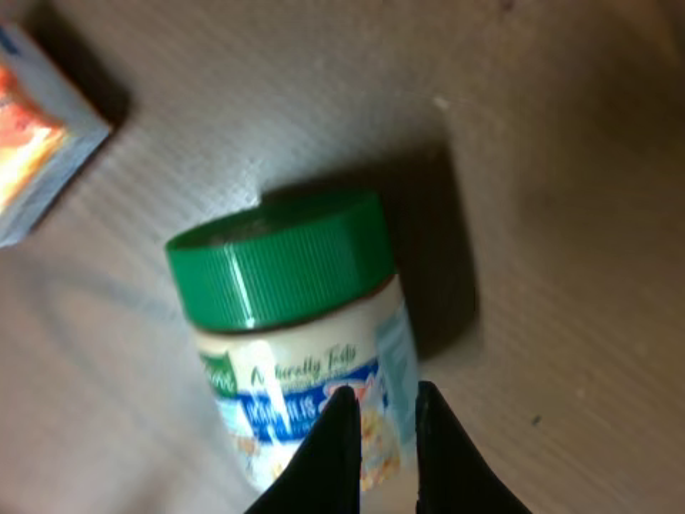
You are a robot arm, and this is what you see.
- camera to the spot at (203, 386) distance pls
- roughly 21.5 centimeters
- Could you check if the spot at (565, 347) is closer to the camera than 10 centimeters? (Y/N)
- N
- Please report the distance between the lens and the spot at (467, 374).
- roughly 18.4 centimeters
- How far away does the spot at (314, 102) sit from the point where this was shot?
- roughly 16.5 centimeters
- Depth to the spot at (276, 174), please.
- roughly 17.6 centimeters
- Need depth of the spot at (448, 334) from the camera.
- roughly 18.0 centimeters
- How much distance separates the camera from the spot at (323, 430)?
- roughly 7.3 centimeters
